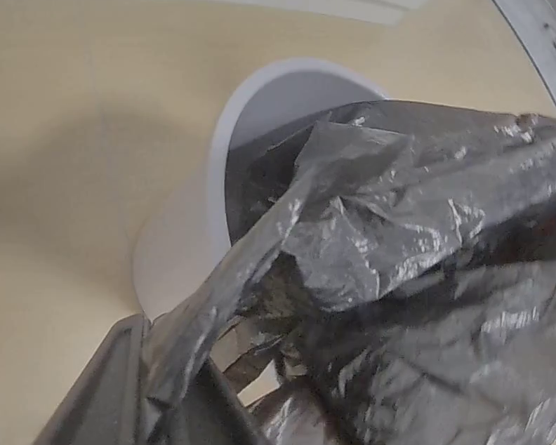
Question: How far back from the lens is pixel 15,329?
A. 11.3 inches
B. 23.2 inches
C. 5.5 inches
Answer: A

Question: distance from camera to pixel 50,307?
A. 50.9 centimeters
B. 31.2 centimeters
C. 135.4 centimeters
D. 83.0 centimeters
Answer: B

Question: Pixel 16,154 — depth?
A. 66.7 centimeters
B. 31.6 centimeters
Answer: B

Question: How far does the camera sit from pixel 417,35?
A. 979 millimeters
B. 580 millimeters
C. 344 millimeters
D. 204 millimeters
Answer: A

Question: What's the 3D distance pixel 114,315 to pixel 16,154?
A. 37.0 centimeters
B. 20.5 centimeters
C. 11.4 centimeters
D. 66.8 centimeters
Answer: B

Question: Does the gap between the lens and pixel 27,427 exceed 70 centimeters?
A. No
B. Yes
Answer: A

